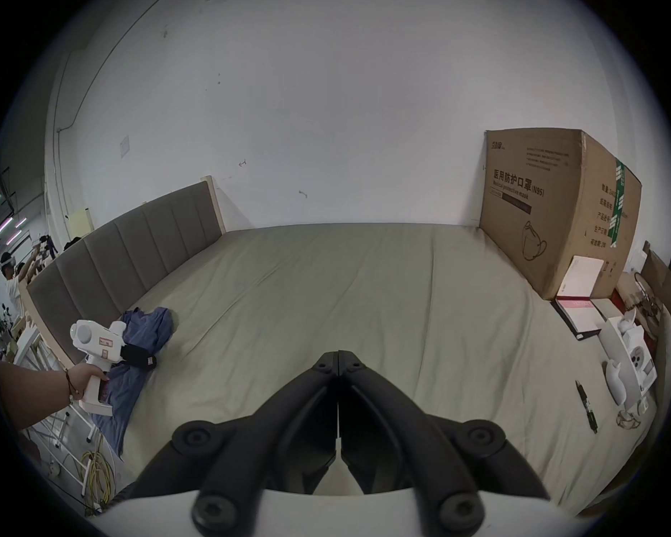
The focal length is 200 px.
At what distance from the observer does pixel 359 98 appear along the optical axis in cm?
70.6

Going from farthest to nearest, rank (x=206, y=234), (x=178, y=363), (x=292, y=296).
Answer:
(x=206, y=234)
(x=292, y=296)
(x=178, y=363)

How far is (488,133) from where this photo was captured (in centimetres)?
63.2

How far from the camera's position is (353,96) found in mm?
706

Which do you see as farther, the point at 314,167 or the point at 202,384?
the point at 314,167

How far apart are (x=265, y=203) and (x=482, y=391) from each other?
1191 millimetres

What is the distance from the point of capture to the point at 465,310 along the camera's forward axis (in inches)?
16.44

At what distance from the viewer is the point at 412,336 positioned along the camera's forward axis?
0.38 metres

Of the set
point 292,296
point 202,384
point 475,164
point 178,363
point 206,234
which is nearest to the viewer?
point 202,384

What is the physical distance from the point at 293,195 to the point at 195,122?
0.84 metres

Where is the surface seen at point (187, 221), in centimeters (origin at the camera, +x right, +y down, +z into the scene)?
(-78.7, -25.1, 88.1)

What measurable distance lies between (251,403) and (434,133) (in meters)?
1.12

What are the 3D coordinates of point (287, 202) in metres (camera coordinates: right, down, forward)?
(-0.260, -0.357, 1.044)

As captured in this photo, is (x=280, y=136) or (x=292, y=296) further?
(x=280, y=136)

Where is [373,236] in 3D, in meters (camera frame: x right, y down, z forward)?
(0.160, -0.132, 0.837)

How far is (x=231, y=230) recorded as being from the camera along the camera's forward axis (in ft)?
3.96

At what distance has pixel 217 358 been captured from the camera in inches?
14.44

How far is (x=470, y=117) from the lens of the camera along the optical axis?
0.63 metres

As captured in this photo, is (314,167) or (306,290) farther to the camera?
(314,167)

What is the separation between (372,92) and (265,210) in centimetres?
83.4

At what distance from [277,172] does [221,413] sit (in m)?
1.04

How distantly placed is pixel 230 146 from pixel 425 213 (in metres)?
1.11

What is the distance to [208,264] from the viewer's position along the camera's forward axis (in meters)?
0.78
